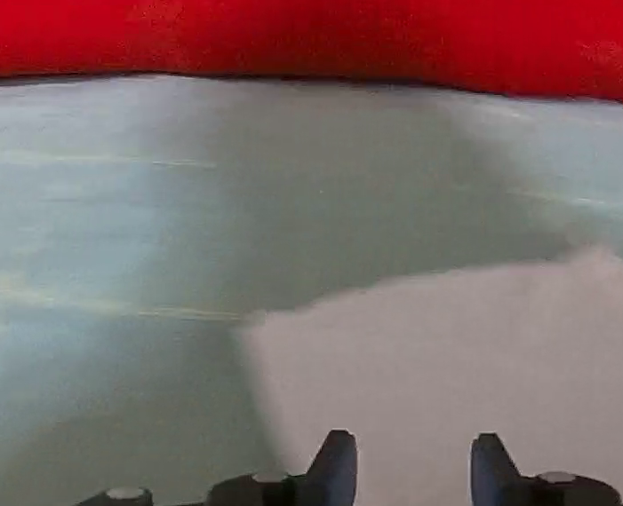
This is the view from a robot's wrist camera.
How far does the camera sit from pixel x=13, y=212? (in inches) 14.4
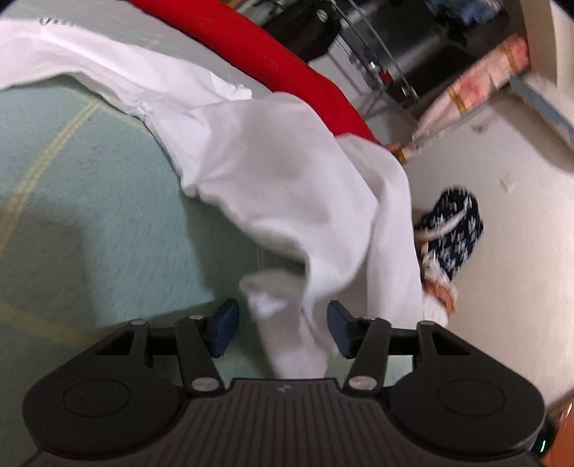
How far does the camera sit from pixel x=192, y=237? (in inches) 5.6
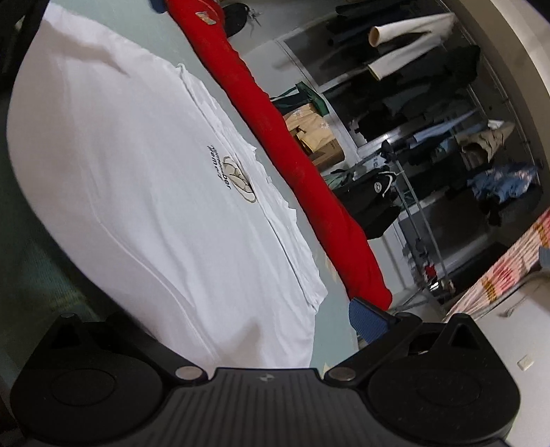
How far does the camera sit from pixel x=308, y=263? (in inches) 18.6
